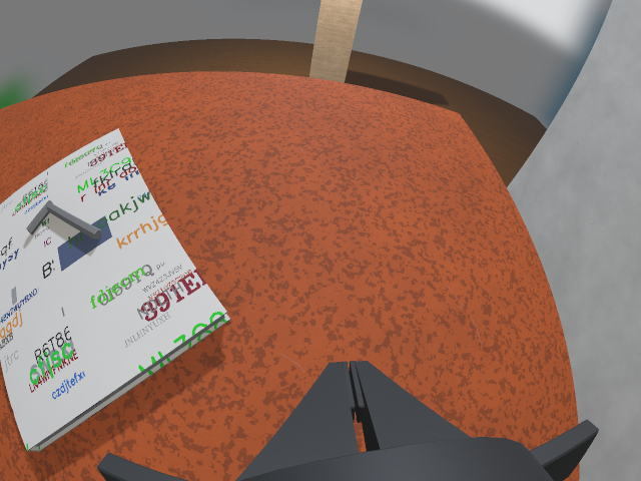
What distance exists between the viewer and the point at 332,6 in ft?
4.78

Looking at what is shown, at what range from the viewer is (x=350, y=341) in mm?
116

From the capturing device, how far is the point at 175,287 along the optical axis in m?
0.11

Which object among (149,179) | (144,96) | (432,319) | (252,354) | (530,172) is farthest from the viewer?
(530,172)

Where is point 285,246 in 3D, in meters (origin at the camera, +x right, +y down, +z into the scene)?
(-0.018, 0.003, 0.142)

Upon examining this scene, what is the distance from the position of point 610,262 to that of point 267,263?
383mm

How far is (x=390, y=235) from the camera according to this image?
0.16 m

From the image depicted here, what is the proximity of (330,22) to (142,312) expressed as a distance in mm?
2219

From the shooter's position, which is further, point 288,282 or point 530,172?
point 530,172

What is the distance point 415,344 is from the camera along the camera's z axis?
0.390 ft

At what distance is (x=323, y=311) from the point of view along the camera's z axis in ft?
0.40

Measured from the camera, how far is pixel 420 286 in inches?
5.47

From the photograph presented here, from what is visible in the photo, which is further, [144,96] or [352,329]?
[144,96]

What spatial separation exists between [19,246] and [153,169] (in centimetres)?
11.4

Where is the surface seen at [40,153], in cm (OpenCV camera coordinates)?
(-28.6, -8.8, 15.9)

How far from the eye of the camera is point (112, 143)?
0.16 meters

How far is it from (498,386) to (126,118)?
0.36 meters
